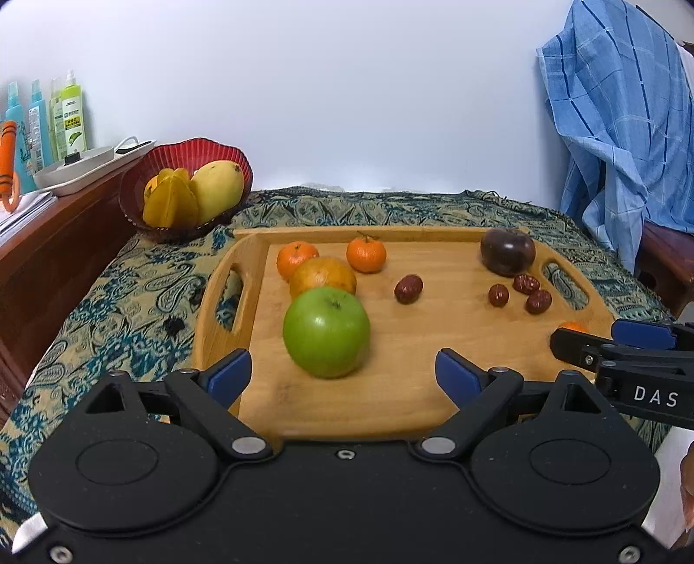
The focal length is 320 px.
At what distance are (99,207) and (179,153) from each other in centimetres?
18.5

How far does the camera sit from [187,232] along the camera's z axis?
0.410 m

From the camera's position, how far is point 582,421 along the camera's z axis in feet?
0.185

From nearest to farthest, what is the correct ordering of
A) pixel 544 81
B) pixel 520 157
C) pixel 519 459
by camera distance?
pixel 519 459
pixel 544 81
pixel 520 157

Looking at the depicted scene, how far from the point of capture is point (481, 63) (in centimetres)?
55.9

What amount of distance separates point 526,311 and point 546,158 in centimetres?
62.2

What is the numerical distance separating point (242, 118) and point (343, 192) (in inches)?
10.61

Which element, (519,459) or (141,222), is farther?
(141,222)

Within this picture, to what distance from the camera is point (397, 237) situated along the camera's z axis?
1.277ft

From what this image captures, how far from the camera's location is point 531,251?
0.315 m

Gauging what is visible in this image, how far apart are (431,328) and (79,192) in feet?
1.683

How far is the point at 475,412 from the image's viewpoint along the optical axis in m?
0.071

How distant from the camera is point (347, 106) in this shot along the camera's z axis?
1.989 feet

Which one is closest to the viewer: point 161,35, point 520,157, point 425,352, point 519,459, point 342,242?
point 519,459

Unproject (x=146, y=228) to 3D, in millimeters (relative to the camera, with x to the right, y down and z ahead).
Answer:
(-282, -64, 397)

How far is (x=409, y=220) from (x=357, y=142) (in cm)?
27.0

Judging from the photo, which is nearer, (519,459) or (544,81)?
(519,459)

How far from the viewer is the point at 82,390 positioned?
7.86 inches

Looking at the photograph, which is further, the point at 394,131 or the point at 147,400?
the point at 394,131

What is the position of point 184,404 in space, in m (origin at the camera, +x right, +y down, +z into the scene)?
(-0.043, 0.035, 0.073)

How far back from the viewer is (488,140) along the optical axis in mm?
657

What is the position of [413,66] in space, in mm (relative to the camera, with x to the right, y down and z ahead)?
(142, -432, 564)

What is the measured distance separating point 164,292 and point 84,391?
145 mm
